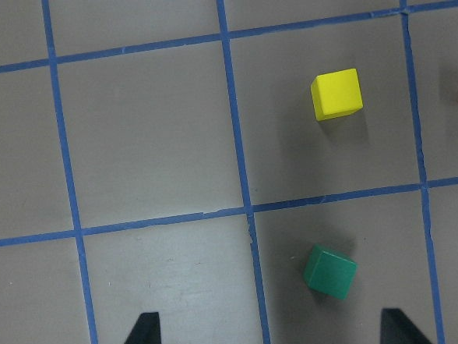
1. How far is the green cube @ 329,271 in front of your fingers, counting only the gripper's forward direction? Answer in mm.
Approximately 279 millimeters.
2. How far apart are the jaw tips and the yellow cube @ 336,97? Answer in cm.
My estimate: 34.3 centimeters.
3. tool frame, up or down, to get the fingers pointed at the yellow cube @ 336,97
It's up in the gripper's frame.
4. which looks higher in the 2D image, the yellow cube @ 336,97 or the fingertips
The yellow cube @ 336,97 is higher in the 2D image.
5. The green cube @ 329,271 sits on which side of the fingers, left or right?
Should be right.
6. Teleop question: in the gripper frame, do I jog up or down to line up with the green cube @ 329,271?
Move down.
